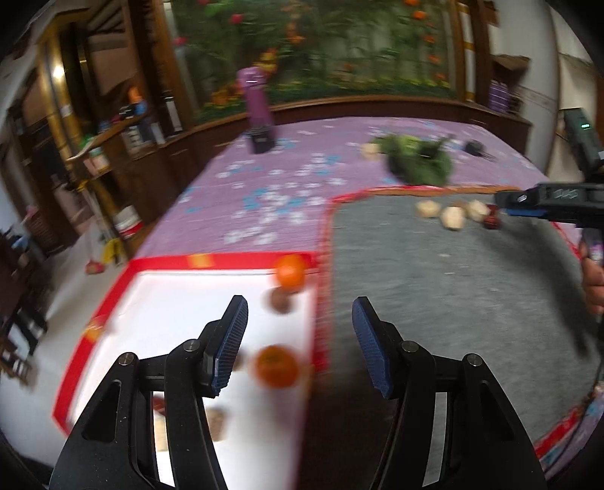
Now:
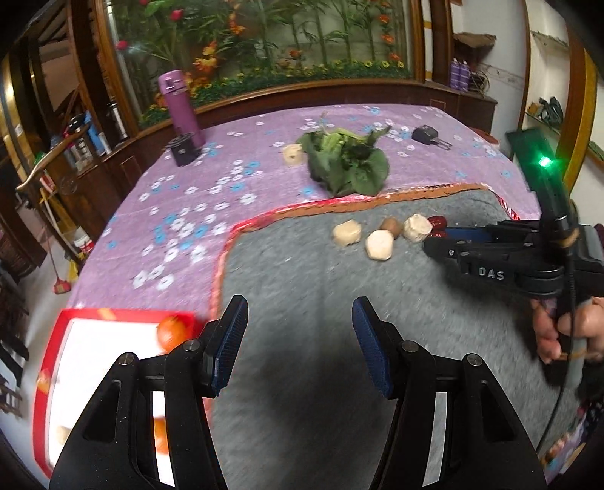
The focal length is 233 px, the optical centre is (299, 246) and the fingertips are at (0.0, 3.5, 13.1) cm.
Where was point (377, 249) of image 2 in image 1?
[452, 220]
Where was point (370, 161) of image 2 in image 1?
[440, 161]
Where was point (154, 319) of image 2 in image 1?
[267, 263]
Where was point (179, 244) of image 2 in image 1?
[274, 210]
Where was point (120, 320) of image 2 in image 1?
[218, 267]
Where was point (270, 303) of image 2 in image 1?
[375, 253]
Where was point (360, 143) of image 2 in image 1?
[432, 146]
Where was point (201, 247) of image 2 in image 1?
[300, 213]
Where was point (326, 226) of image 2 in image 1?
[410, 203]
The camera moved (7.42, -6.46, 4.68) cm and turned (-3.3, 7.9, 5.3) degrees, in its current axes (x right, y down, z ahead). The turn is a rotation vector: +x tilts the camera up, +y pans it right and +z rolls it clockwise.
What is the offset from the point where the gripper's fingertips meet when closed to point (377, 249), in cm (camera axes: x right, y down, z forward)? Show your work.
Same point in image 1: (452, 220)
Lens distortion: too large to triangulate
Depth ≈ 21.1 cm
Right of the camera ≈ 7.4 cm
Down from the camera ≈ 0.3 cm
From the fingertips = (right, down, depth) − fingertips = (7.4, 0.3, 21.1) − (0.0, 3.5, 13.1) = (7.4, -3.2, 8.0) cm
Is that point where the fingertips would close? no
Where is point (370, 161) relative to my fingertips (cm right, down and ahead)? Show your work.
Same point in image 1: (440, 161)
Lens distortion: too large to triangulate
Depth ≈ 28.0 cm
Right of the camera ≈ 9.3 cm
Down from the camera ≈ -11.0 cm
From the fingertips = (right, down, depth) − fingertips = (9.3, -11.0, 28.0) − (0.0, 3.5, 13.1) = (9.3, -14.5, 14.9) cm
Is that point where the fingertips would close? no
